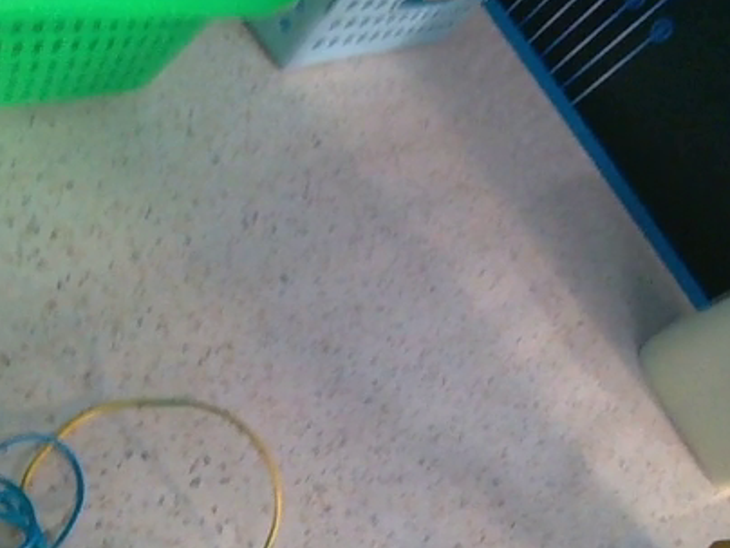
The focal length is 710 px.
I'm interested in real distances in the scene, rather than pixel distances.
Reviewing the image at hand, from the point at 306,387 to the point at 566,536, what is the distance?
16.3 centimetres

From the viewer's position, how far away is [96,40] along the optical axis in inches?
9.74

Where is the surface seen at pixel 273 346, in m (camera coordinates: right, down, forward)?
(-0.040, 0.032, 0.304)

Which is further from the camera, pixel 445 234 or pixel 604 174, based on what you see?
pixel 604 174

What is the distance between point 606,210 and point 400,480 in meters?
0.363

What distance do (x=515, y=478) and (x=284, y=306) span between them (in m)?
0.148

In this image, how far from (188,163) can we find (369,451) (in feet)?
0.511

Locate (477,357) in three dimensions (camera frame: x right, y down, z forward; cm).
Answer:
(6.1, 4.6, 38.6)

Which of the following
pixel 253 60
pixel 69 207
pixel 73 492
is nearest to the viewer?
pixel 73 492

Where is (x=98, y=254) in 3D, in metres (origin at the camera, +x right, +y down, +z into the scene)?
(-0.105, -0.008, 0.274)

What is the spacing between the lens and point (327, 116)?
41.5 centimetres

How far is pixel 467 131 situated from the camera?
51.0cm

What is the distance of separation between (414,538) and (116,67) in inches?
9.04

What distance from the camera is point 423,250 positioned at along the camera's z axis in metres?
0.405

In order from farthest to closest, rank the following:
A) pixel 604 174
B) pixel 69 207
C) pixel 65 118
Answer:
pixel 604 174 → pixel 65 118 → pixel 69 207

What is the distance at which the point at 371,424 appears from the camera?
0.314m

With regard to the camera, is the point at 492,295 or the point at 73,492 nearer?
the point at 73,492

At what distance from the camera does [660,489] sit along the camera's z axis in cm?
43.1

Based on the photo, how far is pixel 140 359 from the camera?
0.856 ft

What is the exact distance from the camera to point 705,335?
46.5 cm

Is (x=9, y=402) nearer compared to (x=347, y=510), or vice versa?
(x=9, y=402)

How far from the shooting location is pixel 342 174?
0.397 metres

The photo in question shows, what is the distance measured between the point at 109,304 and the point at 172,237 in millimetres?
47
